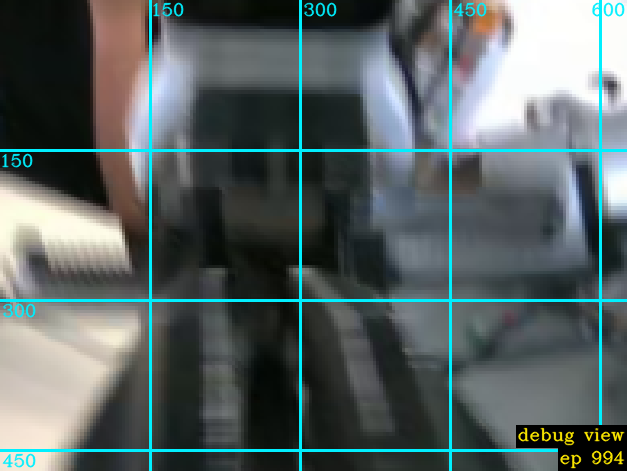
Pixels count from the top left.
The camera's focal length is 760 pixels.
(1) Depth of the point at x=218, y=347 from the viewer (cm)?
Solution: 7.0 cm
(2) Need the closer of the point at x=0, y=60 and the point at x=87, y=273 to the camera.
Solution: The point at x=87, y=273
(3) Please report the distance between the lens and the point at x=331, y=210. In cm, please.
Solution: 13.5 cm
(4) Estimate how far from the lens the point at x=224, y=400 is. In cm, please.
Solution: 6.4 cm
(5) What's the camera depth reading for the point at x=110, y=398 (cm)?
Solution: 6.8 cm
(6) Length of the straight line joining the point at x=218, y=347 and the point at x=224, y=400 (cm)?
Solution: 0.7 cm
